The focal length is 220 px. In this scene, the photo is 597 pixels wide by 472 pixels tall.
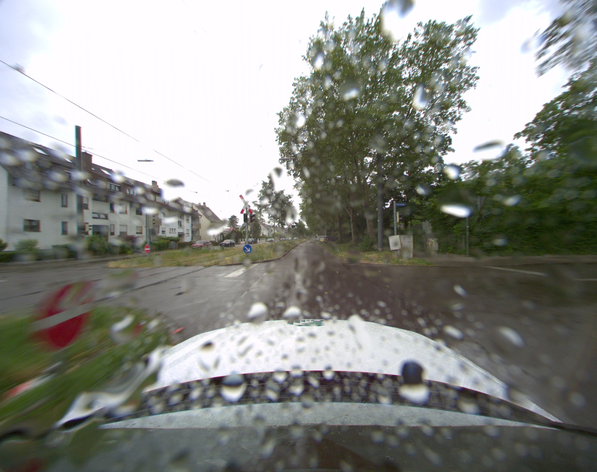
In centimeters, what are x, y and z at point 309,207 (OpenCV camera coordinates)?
(127, -484, 4118)

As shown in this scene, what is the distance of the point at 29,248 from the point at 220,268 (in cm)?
1819

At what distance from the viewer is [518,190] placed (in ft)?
44.4

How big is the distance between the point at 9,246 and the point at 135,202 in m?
14.7

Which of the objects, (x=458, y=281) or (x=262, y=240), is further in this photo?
(x=262, y=240)

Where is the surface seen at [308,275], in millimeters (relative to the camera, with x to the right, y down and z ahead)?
(219, 1645, 9088)

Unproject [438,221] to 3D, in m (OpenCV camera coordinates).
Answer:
(9.47, -0.91, 15.53)

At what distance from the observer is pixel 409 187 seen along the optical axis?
20.0 metres

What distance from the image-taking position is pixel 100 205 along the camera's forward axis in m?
26.6

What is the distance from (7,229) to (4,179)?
4135mm

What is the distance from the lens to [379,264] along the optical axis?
13.0 m

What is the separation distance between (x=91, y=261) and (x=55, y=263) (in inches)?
89.1

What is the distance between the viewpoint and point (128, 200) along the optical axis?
29754 mm

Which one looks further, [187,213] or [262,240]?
[187,213]

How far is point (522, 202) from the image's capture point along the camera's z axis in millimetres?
12984

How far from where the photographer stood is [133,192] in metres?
32.9

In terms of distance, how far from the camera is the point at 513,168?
16.5m

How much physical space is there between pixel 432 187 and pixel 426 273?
48.7 ft

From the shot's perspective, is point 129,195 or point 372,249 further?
point 129,195

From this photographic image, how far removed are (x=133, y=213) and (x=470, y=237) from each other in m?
39.0

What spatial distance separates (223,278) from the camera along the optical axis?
1370cm

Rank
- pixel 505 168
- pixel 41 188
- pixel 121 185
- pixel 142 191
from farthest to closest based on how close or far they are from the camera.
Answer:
pixel 142 191 > pixel 121 185 > pixel 41 188 > pixel 505 168

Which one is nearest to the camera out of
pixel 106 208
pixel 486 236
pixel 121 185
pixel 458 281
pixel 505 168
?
pixel 458 281
